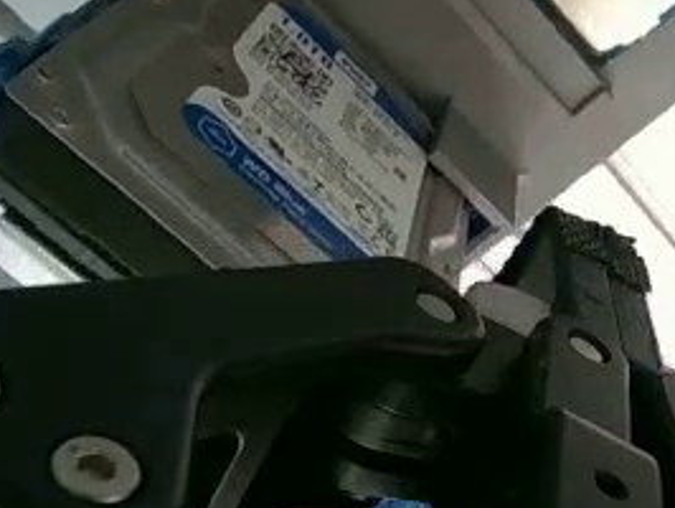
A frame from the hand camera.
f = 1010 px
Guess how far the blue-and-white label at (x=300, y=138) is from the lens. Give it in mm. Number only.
239
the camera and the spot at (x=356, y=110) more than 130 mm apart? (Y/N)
Y
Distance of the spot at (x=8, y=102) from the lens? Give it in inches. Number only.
6.9
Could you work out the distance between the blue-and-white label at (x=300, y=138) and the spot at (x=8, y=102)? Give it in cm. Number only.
7.7
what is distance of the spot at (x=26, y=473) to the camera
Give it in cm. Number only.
7.3
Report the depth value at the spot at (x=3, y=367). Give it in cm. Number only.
8.1
